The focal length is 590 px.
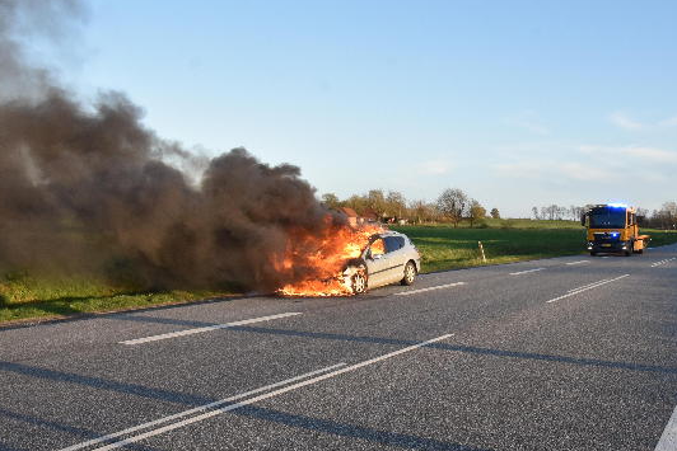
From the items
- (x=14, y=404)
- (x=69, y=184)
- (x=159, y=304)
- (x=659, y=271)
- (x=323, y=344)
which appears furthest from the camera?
(x=659, y=271)

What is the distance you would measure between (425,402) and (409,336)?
319 cm

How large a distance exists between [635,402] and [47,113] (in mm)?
15717

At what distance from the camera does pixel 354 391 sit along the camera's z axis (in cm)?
560

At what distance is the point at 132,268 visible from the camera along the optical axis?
15830mm

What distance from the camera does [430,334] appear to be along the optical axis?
851cm

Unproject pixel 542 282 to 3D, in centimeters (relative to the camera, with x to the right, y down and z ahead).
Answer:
(593, 166, 1661)

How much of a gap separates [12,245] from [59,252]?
1091 millimetres

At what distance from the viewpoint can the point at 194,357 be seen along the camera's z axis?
7216mm

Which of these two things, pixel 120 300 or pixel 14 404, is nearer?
pixel 14 404

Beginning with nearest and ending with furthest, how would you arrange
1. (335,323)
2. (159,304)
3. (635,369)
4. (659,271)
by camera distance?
(635,369) → (335,323) → (159,304) → (659,271)

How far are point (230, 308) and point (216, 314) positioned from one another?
95 centimetres

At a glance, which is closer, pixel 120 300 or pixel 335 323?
pixel 335 323

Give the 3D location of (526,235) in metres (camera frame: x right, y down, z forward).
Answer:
(24.54, 1.34, 75.28)

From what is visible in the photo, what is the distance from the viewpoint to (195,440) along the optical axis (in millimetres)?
4409

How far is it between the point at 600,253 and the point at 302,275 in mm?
25441

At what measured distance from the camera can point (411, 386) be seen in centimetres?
576

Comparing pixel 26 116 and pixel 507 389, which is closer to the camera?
pixel 507 389

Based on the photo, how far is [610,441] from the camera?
4.21 m

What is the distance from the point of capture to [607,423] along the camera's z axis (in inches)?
181

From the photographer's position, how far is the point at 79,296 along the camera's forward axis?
15.0m

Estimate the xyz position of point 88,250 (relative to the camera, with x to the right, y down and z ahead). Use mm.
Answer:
(-6496, 687, 15791)

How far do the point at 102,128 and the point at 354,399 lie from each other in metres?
13.7
